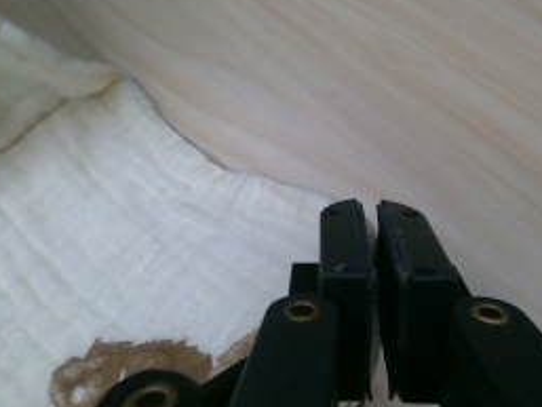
Looking through the camera, the cloth at (34, 289) is about 6.2 inches away.
Ranking the spot at (266, 338) and the spot at (112, 268) by depth, the farther comes out as the spot at (112, 268).
The distance between the camera and the spot at (330, 51) comes out to 7.5 inches.
Between the spot at (317, 325) and the spot at (410, 140), the one more in the foreground is the spot at (317, 325).
Along the camera's viewing axis, the spot at (171, 102) is 7.3 inches out.
The distance separating the cloth at (34, 289) and the spot at (317, 325) is roughly 4.9 inches.
The z-distance from the camera to the spot at (399, 195) is 6.2 inches.
Going straight from the spot at (171, 102) to the spot at (330, 51) covers 2.7 inches.
